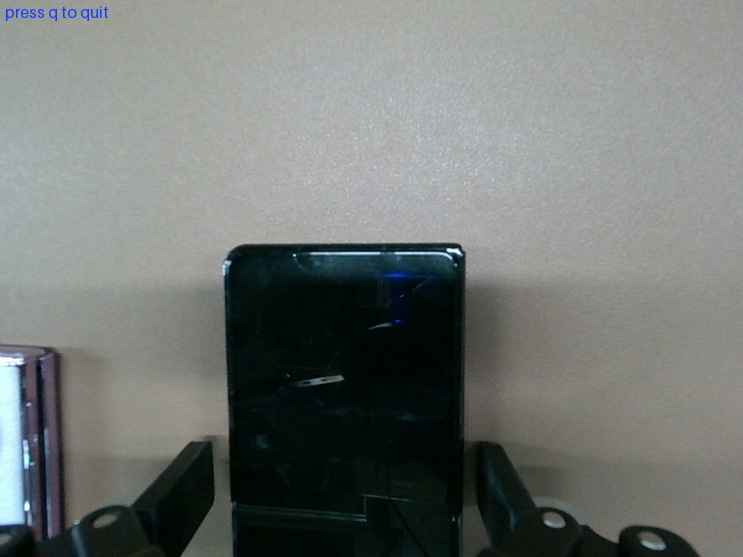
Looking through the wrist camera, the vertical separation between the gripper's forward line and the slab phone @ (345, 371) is four centimetres up.
